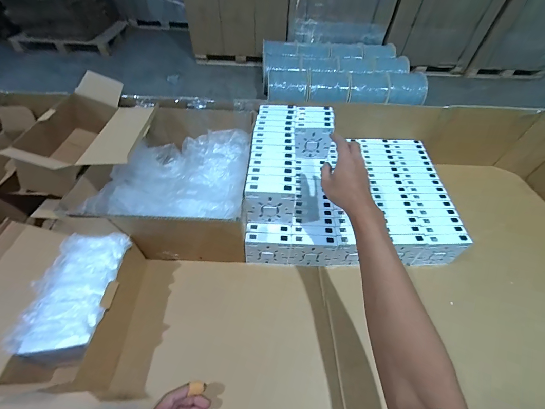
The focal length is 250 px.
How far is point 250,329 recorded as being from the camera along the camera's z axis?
433 mm

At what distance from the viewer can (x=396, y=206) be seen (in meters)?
0.528

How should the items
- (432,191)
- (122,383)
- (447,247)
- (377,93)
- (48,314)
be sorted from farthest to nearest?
1. (377,93)
2. (432,191)
3. (447,247)
4. (122,383)
5. (48,314)

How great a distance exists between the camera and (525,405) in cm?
38.1

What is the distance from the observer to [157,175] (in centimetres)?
55.3

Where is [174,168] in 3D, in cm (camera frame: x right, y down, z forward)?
(-25.1, -9.2, 63.8)

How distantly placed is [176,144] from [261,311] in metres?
0.472

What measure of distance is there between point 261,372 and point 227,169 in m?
0.412

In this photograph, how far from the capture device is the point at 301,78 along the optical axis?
2139mm

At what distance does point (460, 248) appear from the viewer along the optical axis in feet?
1.609

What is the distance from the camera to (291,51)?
100.37 inches

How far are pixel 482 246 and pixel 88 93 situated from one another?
0.948m

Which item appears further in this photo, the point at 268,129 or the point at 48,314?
the point at 268,129

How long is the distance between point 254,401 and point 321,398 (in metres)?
0.104

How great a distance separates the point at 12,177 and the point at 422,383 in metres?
0.712

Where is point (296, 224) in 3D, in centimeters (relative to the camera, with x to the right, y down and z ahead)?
(4.6, 3.8, 49.0)

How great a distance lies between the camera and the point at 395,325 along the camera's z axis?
0.960ft

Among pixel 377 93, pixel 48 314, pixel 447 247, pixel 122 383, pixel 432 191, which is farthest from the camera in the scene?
pixel 377 93

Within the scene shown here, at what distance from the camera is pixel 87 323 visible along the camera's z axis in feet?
1.126

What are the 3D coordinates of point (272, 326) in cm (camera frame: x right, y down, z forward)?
(0.0, 21.2, 43.4)

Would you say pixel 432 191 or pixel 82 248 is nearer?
pixel 82 248

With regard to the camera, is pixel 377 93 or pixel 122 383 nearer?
pixel 122 383

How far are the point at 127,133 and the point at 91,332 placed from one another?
1.287 feet
